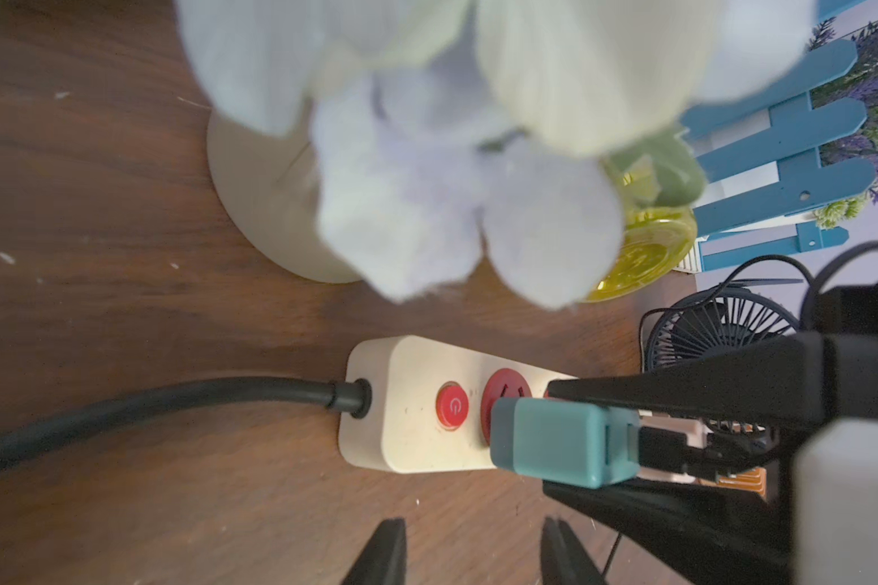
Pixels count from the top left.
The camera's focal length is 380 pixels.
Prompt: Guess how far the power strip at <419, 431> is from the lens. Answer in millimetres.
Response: 148

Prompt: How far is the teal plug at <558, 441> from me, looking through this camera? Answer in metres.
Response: 0.138

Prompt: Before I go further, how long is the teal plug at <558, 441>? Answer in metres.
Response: 0.056

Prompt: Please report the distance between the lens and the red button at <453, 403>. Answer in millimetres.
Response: 158

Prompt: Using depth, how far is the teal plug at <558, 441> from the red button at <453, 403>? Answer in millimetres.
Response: 44

